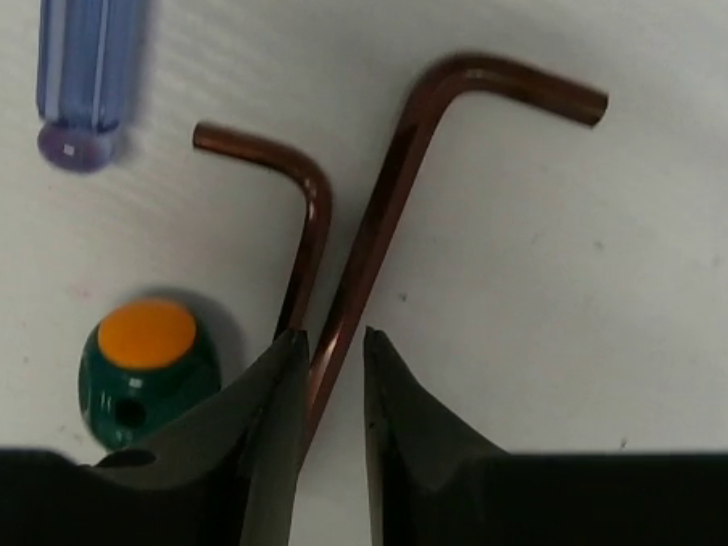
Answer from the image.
Give me the range from the camera to pixel x=406, y=92. Answer in mm. Tell me briefly. Looks like 137 mm.
Estimate the extra distance from the camera to pixel x=329, y=504 compared with pixel x=401, y=60. Answer in mm. Tell me briefly. Something like 67 mm.
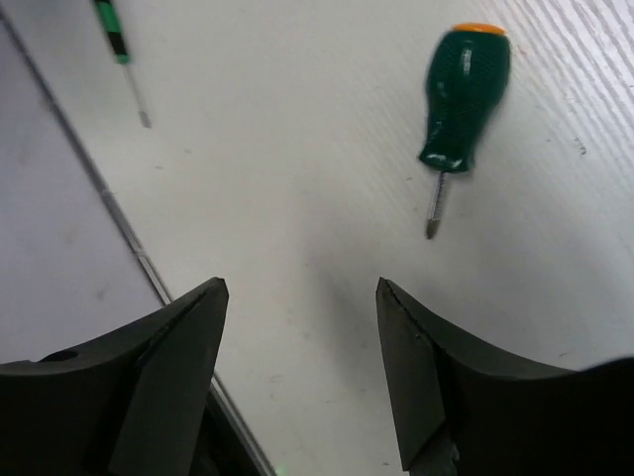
Give me the range from the camera to pixel x=40, y=91. Answer in mm. Tell me briefly. Looks like 349 mm.
Estimate the extra distance from the camera to pixel x=76, y=239 compared with pixel x=178, y=80. Answer in mm. Tell me briefly. Something like 110 mm.
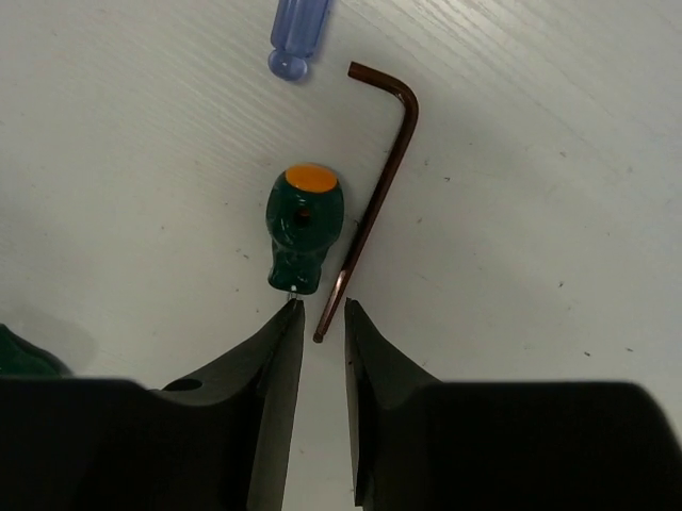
Give me the range from the camera to pixel x=631, y=228. Answer in mm. Tell me briefly. Looks like 193 mm.
